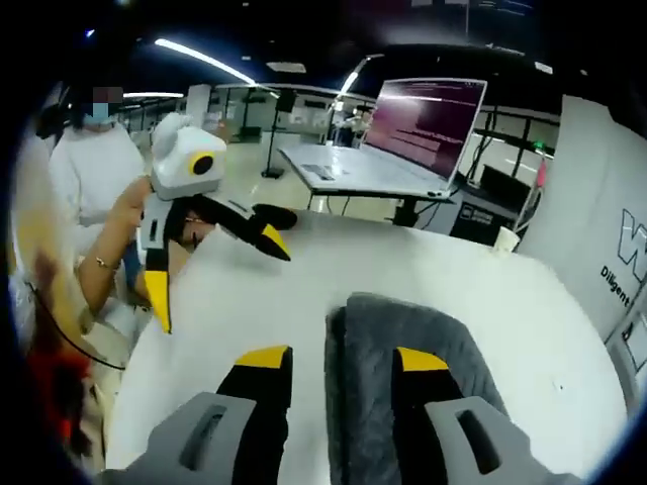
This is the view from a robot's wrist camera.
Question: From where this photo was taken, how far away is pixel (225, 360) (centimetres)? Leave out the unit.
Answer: 15.8

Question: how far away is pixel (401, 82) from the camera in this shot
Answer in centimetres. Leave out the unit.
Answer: 41.4

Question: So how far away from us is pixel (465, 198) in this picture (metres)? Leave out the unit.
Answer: 1.709

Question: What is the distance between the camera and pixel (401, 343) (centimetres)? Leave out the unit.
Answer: 19.1

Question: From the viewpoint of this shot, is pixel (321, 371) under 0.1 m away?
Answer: No.

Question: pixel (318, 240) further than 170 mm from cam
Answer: Yes.

